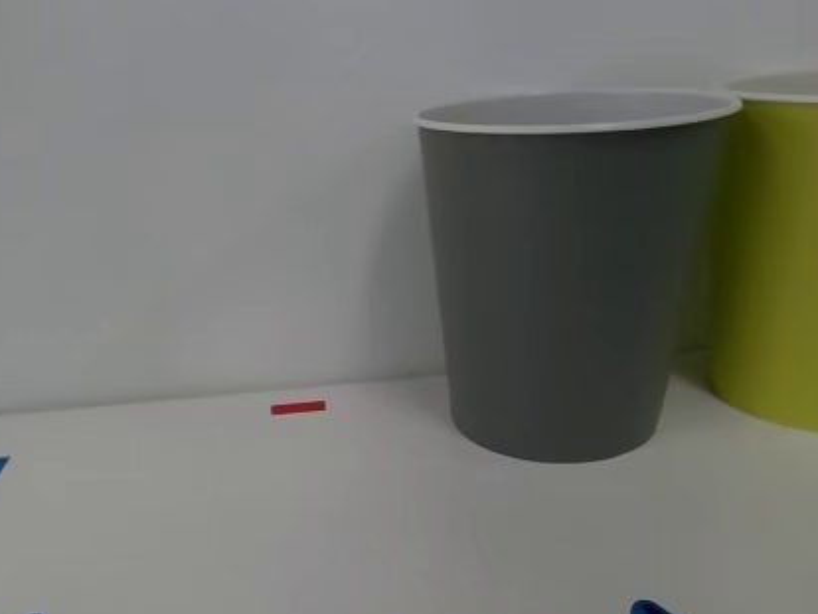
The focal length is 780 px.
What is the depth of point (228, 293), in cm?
64.5
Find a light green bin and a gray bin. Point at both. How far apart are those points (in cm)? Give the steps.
Light green bin: pixel (777, 261), depth ~ 52.6 cm
Gray bin: pixel (568, 277), depth ~ 46.4 cm
Gap across the image ~ 16.3 cm
Depth gap = 52.6 - 46.4 = 6.2 cm
Straight-line distance = sqrt(gap across the image**2 + depth gap**2) = sqrt(16.3**2 + 6.2**2) = 17.4 cm
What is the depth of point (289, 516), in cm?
50.4
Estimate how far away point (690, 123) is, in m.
0.434
